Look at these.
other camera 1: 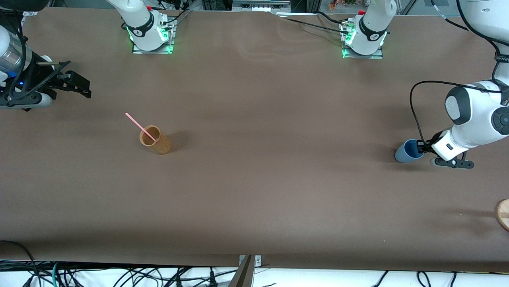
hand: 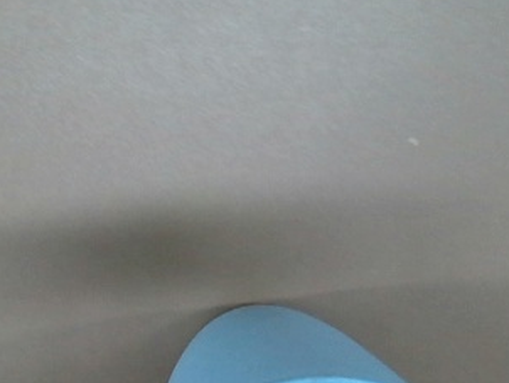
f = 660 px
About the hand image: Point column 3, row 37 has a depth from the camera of 0.223 m.
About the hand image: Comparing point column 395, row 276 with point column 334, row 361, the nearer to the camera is point column 334, row 361.
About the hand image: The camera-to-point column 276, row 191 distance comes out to 0.238 m.
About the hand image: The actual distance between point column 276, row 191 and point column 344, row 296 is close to 0.047 m.
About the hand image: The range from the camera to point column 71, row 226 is 0.232 m.
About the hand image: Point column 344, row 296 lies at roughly 0.244 m from the camera.
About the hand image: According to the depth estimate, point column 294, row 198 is 0.238 m from the camera.
